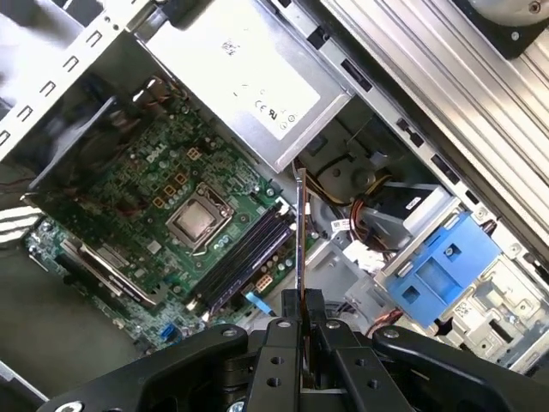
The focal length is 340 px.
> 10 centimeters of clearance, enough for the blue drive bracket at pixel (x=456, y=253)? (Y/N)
Y
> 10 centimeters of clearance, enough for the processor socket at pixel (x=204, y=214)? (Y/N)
Y
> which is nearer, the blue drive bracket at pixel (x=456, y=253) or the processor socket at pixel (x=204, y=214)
blue drive bracket
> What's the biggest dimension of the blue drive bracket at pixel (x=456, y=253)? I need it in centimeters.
8.2
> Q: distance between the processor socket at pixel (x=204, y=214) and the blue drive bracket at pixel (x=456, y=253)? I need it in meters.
0.254
